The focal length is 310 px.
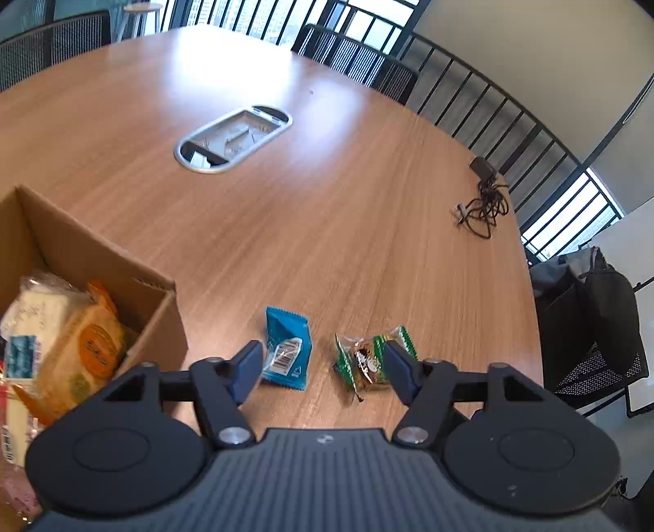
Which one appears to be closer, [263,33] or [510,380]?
[510,380]

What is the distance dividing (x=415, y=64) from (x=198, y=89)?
52.90 inches

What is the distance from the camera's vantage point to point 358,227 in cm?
38.1

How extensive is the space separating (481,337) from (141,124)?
55.8 cm

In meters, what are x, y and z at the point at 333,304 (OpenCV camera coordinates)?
(0.009, 0.028, 0.300)

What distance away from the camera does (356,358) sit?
248 millimetres

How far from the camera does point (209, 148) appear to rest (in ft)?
1.191

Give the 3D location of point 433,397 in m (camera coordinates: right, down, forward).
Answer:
(0.030, 0.034, 0.076)

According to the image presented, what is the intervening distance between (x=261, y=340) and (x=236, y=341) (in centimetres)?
2.1

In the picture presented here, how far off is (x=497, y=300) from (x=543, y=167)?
1.497 metres

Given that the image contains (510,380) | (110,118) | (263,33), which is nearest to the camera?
(510,380)

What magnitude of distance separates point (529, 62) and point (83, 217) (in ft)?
6.213

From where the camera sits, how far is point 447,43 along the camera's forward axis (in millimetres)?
1173

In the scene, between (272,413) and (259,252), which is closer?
(272,413)

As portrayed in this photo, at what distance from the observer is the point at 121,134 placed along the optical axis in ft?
1.045

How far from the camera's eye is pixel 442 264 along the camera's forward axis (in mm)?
411

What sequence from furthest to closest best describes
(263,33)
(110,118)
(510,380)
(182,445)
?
(263,33) > (110,118) > (510,380) > (182,445)

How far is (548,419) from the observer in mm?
54

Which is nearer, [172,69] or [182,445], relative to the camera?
[182,445]

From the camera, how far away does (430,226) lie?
0.454 metres

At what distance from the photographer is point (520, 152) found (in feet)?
4.389

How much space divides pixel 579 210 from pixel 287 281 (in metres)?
1.999

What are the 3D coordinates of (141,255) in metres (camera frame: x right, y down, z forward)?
(-0.168, -0.019, 0.246)
